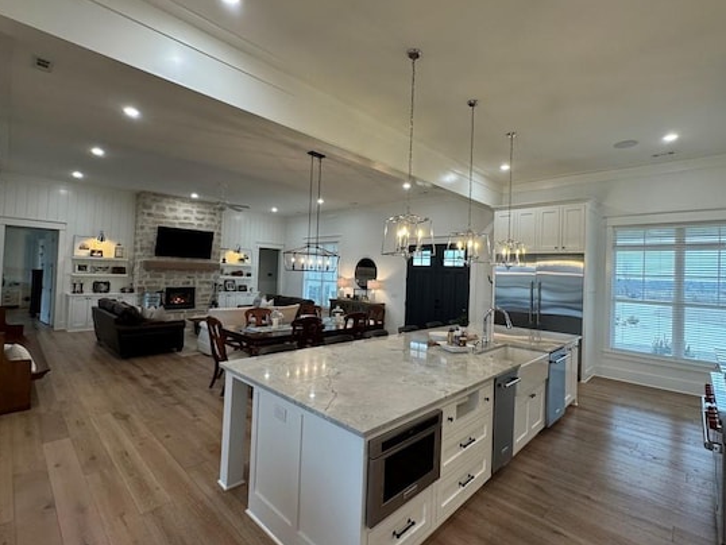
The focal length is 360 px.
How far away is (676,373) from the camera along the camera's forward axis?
505 cm

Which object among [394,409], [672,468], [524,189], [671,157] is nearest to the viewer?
[394,409]

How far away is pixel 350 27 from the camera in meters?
2.64

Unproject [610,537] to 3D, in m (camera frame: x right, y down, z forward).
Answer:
(1.55, 1.65, 2.18)

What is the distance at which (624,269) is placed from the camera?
18.5 ft

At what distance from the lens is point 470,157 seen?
535 cm

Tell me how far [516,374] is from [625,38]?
2.71 metres

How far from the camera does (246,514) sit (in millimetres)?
2384

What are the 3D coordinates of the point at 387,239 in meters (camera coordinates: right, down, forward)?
(0.66, -0.84, 8.93)

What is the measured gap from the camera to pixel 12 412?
3.93 m

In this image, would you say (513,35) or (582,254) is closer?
(513,35)

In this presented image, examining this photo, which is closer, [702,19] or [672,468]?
[702,19]

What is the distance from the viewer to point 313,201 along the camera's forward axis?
361 inches

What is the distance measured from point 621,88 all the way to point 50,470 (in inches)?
231

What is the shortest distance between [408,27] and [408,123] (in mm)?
1658

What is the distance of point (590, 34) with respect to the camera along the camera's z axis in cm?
255

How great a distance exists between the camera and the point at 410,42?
276cm

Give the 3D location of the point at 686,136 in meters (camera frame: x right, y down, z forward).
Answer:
(4.03, -1.69, 4.23)

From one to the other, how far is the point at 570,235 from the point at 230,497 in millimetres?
5495

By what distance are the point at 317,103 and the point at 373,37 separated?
975 millimetres

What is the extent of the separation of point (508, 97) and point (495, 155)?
1.76m

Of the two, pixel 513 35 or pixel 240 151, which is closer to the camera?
pixel 513 35

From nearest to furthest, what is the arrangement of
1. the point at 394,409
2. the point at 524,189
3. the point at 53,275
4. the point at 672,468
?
the point at 394,409 → the point at 672,468 → the point at 524,189 → the point at 53,275
